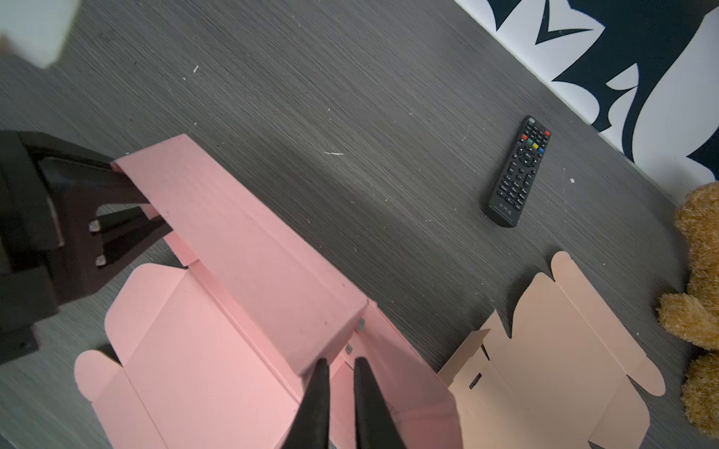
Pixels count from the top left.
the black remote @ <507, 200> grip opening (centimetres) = 4.5
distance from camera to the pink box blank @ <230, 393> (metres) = 0.216
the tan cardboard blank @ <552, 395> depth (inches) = 11.7
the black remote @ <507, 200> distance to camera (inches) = 12.4
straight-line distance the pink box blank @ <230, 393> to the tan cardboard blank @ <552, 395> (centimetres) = 35.9
